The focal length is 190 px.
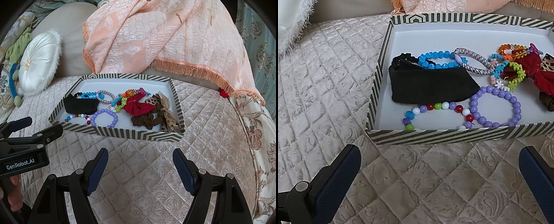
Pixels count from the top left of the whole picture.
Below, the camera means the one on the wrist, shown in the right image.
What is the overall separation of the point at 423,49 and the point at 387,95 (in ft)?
0.343

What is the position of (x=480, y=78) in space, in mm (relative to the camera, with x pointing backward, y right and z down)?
(-257, 91, -48)

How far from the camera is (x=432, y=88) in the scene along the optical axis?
0.708ft

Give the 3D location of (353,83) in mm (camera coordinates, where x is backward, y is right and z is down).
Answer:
(-280, -96, -42)

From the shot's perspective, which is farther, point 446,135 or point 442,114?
point 442,114

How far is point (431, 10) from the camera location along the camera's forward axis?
375 millimetres

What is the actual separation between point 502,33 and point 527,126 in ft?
0.736

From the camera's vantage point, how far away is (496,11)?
1.164ft

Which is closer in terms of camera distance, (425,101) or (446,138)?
(446,138)

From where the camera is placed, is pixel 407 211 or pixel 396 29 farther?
pixel 396 29

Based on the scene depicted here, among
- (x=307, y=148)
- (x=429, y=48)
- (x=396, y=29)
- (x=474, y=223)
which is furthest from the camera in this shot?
(x=396, y=29)

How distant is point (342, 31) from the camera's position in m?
0.382

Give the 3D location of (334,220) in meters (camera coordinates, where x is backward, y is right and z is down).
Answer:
(-0.169, -0.092, 0.118)

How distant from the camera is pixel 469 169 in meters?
0.192

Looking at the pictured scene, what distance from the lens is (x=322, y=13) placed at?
435mm

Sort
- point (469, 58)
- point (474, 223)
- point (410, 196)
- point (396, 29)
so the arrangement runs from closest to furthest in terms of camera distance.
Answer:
point (474, 223) → point (410, 196) → point (469, 58) → point (396, 29)

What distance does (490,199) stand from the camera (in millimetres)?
170

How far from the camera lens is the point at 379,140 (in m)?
0.206

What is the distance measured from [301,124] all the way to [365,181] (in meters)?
0.137

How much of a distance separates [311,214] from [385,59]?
0.244 metres

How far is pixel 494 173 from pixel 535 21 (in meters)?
0.305

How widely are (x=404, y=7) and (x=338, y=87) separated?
239mm

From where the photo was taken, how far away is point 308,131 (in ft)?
0.785
